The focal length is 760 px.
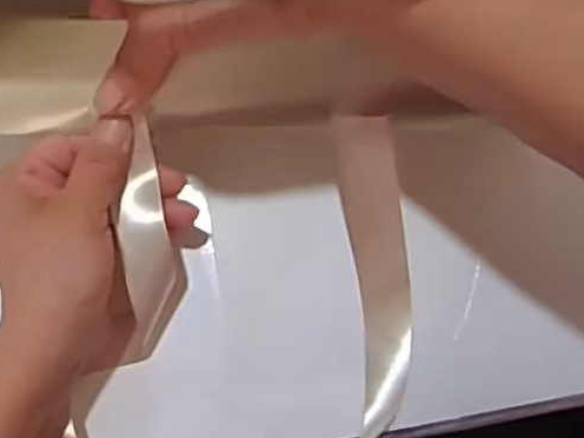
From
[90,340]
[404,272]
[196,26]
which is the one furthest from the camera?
[404,272]

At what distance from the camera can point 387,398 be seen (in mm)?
376

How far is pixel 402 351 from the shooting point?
0.376 meters

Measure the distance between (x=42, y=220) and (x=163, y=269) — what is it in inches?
2.43

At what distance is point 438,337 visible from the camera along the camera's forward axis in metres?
0.395

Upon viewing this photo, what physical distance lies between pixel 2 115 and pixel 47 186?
0.050m

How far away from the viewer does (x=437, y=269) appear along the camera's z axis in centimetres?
39.5

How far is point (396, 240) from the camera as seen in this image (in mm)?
376

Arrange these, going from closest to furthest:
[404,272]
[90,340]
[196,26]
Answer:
[196,26] → [90,340] → [404,272]

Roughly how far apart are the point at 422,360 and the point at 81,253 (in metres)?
0.184

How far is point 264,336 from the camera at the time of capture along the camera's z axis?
1.272 ft

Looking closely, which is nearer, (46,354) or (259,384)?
(46,354)

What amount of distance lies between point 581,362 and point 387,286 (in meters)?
0.102

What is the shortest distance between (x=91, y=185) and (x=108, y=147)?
2.1 cm

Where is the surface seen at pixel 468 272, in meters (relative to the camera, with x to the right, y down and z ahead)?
(0.088, 0.027, 0.391)

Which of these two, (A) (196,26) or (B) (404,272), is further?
(B) (404,272)

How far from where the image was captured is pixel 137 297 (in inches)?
13.65

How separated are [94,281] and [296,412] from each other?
5.09 inches

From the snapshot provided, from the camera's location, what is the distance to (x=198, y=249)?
1.270ft

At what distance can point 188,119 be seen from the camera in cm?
35.2

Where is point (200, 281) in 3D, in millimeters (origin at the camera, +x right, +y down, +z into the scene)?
(-47, 32, 387)

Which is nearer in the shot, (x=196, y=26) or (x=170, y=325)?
(x=196, y=26)

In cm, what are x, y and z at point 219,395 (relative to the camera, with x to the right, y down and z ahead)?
(-3.7, 9.0, 38.5)
